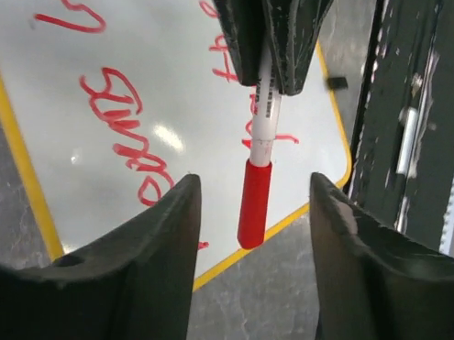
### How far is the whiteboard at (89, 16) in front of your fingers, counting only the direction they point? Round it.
5 inches

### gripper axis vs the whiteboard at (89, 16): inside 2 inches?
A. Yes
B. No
B.

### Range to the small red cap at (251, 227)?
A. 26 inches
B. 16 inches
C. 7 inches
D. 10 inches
C.

